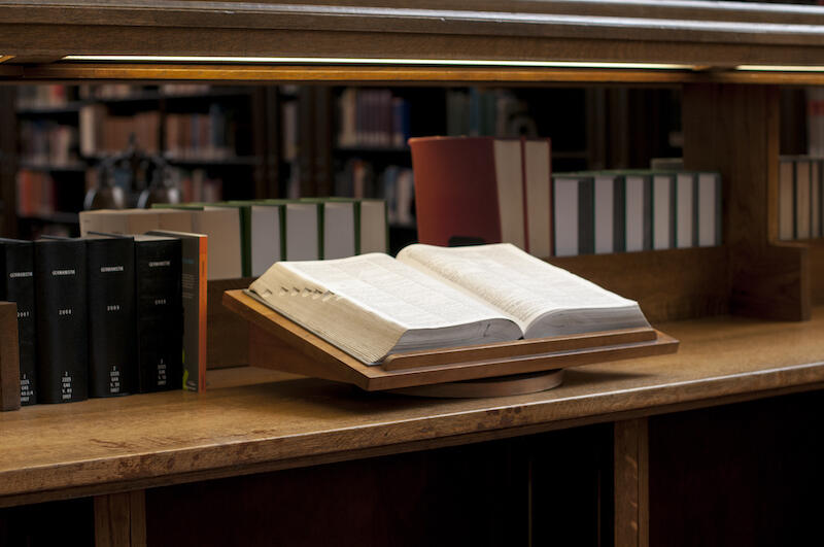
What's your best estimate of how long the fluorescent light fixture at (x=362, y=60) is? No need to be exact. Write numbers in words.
three feet
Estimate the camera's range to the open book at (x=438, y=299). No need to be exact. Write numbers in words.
eight feet
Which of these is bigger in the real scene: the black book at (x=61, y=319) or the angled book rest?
the angled book rest
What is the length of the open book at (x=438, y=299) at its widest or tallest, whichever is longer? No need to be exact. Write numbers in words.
two feet
